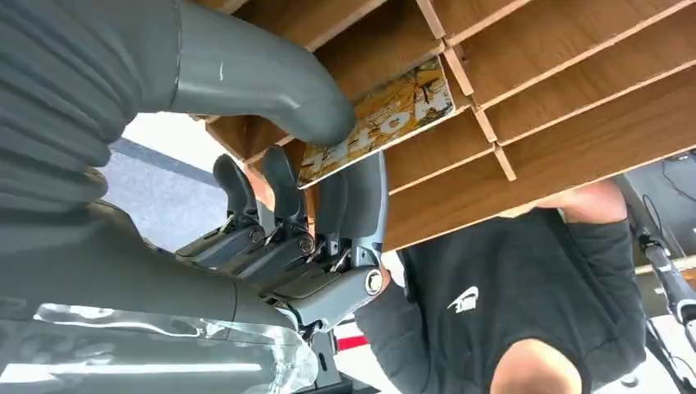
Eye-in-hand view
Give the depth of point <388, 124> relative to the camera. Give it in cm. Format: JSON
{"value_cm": 11.3}
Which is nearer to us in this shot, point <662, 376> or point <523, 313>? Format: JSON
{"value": "point <523, 313>"}
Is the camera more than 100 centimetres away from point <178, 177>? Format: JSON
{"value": true}
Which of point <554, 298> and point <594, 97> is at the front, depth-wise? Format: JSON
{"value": "point <594, 97>"}
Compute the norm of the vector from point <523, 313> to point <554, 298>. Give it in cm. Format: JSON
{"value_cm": 5.9}
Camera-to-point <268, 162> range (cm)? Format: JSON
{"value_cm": 15.1}
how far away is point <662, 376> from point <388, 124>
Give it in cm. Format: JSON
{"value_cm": 174.9}
